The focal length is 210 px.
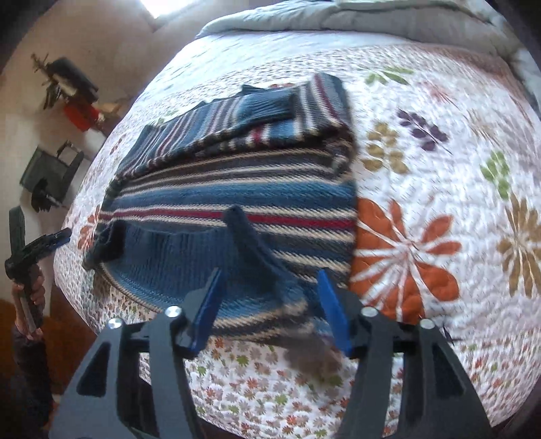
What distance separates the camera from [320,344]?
17.0 cm

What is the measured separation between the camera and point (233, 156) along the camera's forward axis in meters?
0.287

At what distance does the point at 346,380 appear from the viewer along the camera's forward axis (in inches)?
5.79

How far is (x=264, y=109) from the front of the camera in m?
0.286

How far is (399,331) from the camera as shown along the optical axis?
0.063 metres

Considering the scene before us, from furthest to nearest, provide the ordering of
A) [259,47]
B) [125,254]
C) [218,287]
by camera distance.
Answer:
[259,47] > [125,254] > [218,287]

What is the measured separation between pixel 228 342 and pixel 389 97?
41.9 centimetres

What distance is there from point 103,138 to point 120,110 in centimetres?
41.0

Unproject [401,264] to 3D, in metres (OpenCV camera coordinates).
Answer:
(0.121, 0.040, 0.164)

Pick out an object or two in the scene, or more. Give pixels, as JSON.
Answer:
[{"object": "wall", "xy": [107, 48]}]

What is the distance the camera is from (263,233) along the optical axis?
22.1 cm

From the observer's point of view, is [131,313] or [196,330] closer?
[196,330]

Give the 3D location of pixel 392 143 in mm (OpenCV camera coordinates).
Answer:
(154, -100, 219)

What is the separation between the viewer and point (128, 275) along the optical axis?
0.255m

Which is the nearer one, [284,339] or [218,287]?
[218,287]

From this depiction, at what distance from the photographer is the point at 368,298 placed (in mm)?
167

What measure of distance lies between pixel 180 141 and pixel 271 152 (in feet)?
0.615

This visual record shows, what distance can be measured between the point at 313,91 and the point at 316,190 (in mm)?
173
